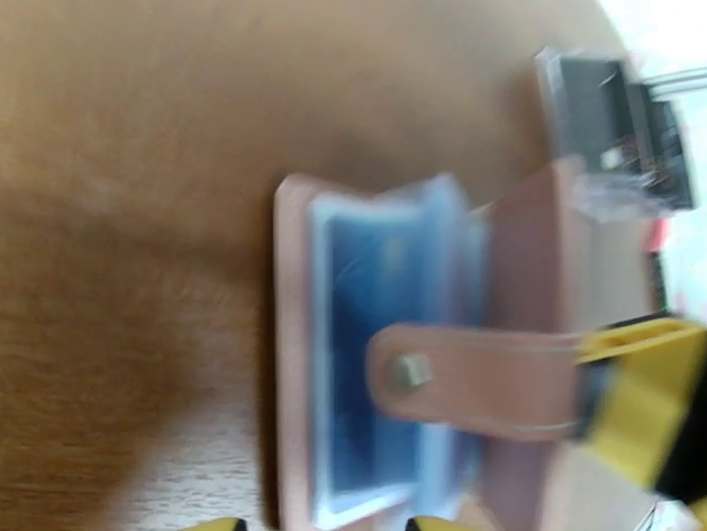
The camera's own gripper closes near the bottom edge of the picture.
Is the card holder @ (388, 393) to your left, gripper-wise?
no
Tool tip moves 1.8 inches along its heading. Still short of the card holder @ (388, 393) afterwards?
no
